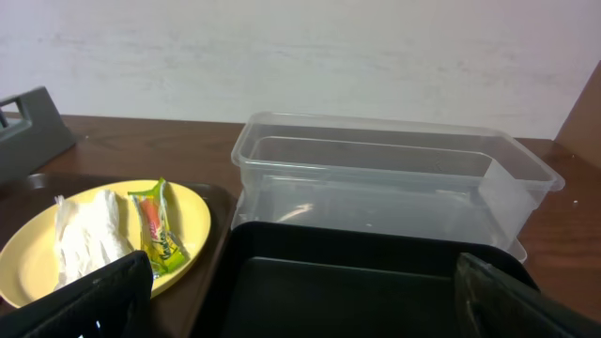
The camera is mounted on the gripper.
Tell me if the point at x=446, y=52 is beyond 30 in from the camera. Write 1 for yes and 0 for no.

0

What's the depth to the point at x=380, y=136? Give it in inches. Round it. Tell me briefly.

Approximately 15 in.

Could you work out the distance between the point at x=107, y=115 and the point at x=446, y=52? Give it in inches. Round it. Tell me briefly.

Looks like 26 in.

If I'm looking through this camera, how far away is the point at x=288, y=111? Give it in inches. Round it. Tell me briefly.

Approximately 24 in.

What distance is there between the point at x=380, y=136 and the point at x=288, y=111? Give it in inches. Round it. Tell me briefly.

Best guess: 10 in.

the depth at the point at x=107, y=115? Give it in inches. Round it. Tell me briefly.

It's about 24 in away.

